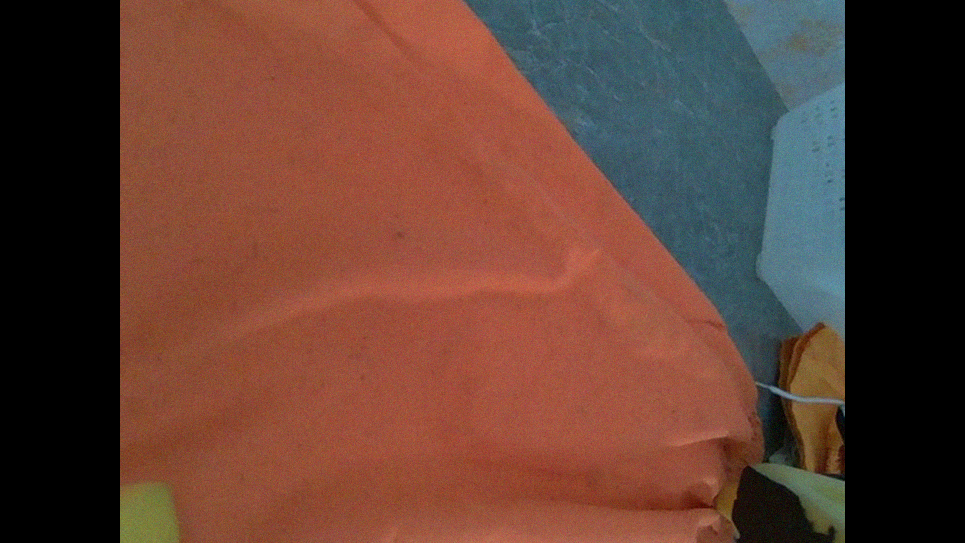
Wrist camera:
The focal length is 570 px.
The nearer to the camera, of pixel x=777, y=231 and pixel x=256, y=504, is pixel x=256, y=504.
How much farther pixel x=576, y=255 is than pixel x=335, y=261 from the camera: 7.3 cm.
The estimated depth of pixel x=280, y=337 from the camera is 20.1 cm.
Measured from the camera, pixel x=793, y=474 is 8.8 cm away.
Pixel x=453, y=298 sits 25.2 cm from the camera.
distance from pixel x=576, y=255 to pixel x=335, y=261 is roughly 12.8 cm
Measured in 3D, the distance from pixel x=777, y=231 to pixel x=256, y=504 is 52.1 cm.
